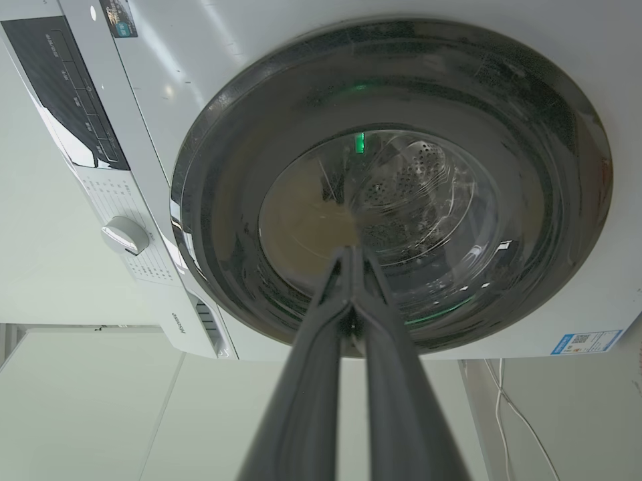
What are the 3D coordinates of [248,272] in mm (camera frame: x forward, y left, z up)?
(452, 96, -42)

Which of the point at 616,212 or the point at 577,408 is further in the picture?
the point at 577,408

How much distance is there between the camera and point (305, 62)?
27.1cm

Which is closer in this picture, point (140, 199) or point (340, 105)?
point (340, 105)

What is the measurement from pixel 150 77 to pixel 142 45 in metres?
0.029

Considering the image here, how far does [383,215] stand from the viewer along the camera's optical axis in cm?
44.8

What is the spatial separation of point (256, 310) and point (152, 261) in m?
0.169

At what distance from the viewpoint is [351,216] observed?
0.452 meters

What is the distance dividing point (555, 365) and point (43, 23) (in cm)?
110.3

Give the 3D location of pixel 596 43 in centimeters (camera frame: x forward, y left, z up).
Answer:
(26.8, -24.6, 17.8)

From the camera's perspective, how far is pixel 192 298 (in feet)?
1.780

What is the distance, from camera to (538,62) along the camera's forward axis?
251 millimetres

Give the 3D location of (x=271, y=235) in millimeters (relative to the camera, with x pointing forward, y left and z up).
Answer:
(442, 64, 7)

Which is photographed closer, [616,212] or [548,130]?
[548,130]

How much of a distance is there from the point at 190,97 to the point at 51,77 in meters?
0.161

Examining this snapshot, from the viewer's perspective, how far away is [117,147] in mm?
399

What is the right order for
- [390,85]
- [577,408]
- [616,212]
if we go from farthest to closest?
[577,408] > [616,212] > [390,85]

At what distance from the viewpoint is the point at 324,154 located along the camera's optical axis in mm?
378

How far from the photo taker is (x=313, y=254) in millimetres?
488

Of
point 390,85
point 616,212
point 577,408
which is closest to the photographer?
point 390,85

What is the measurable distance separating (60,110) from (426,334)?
559 mm

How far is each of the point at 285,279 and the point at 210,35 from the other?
0.309 meters

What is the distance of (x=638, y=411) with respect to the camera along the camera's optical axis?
0.521m
